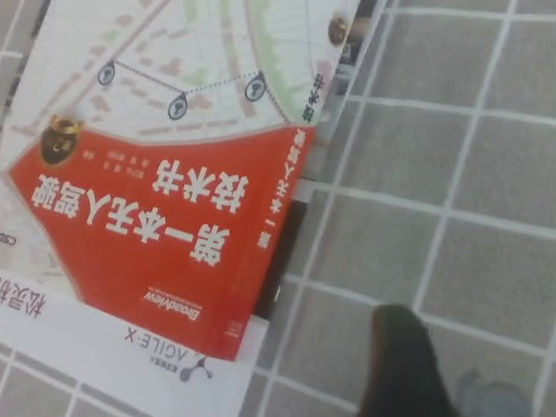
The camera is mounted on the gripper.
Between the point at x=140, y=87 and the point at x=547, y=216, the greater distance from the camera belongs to the point at x=140, y=87.
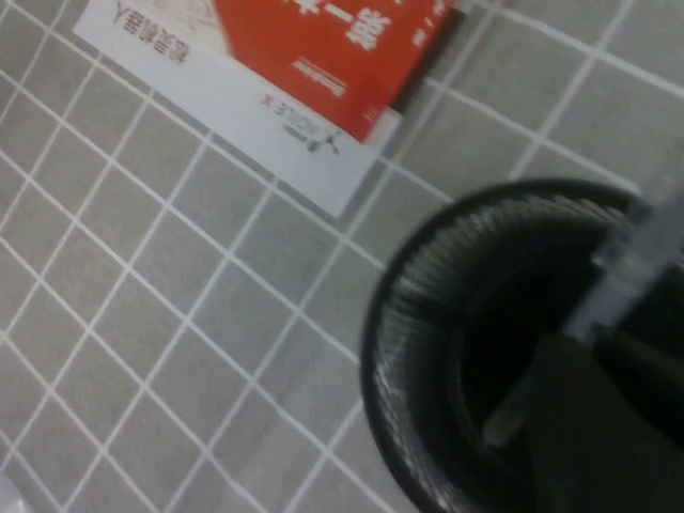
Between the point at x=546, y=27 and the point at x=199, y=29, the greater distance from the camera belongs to the point at x=199, y=29.
